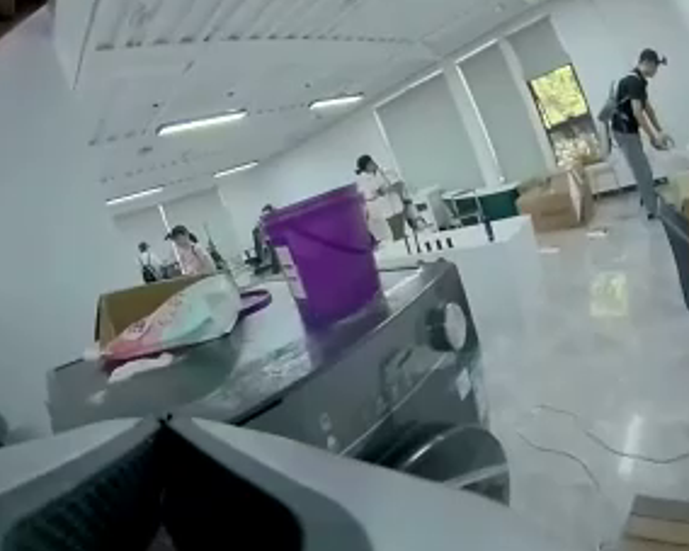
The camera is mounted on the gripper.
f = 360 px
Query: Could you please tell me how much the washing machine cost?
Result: I can't tell from the photo.
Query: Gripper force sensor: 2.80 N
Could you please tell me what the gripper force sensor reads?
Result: The gripper force sensor reads 2.80 N.
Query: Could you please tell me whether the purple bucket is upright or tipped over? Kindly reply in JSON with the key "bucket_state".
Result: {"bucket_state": "upright"}
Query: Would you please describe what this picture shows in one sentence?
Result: A tilted view of a bright white room shows a purple bucket and a colourful bag on top of a dark front-loading machine, with several people and cardboard boxes in the background.
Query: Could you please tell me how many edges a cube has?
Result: Twelve edges.
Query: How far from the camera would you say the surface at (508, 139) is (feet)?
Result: 16.7
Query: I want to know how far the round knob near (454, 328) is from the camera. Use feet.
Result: 1.8
